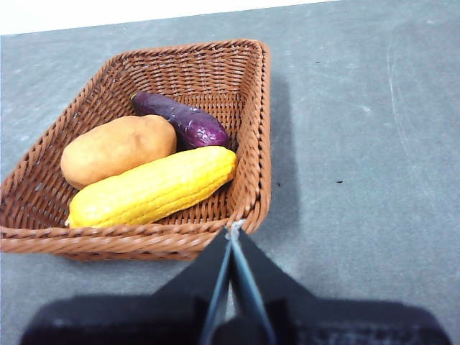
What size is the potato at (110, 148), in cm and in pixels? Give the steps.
Real size ≈ 9.0 cm
Edges: (61, 168), (171, 126)
Size in pixels = √((171 - 61)² + (168 - 126)²) = 118 px
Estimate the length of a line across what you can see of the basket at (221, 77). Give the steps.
Real size ≈ 19.5 cm
Edges: (29, 150), (269, 149)
Size in pixels = √((269 - 29)² + (150 - 149)²) = 240 px
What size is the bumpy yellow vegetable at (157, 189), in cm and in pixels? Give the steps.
Real size ≈ 12.9 cm
Edges: (68, 223), (235, 160)
Size in pixels = √((235 - 68)² + (223 - 160)²) = 178 px
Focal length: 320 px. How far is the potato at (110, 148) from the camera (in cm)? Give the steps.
Distance = focal length × real size / size in pixels = 320 × 9.0 / 118 = 24.4 cm
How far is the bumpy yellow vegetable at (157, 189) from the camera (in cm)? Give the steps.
Distance = focal length × real size / size in pixels = 320 × 12.9 / 178 = 23.2 cm
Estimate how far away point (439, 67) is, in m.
0.41
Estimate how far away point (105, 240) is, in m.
0.18
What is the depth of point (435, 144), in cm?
30.3
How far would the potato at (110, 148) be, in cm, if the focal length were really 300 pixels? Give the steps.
Distance = focal length × real size / size in pixels = 300 × 9.0 / 118 = 22.9 cm
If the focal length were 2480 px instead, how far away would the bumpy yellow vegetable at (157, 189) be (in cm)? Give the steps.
Distance = focal length × real size / size in pixels = 2480 × 12.9 / 178 = 179.7 cm
